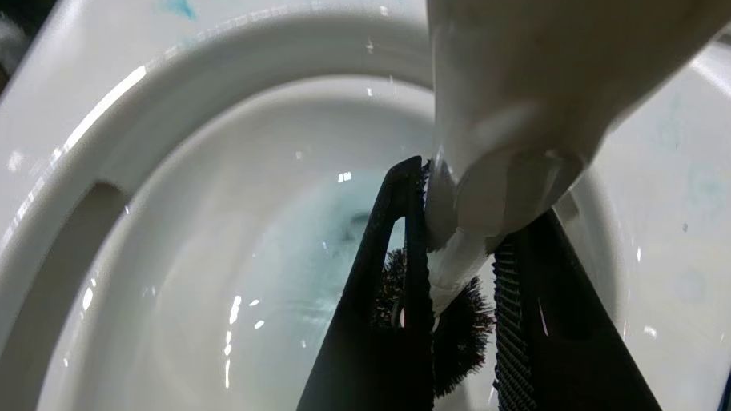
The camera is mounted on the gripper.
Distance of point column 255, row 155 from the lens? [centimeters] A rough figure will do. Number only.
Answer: 36
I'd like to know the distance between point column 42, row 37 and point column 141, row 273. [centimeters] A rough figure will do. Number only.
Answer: 15
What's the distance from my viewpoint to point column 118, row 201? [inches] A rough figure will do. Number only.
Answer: 12
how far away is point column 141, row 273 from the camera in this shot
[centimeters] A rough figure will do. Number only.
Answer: 34
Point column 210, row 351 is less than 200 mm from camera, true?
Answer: no
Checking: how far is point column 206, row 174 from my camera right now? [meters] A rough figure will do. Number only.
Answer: 0.35
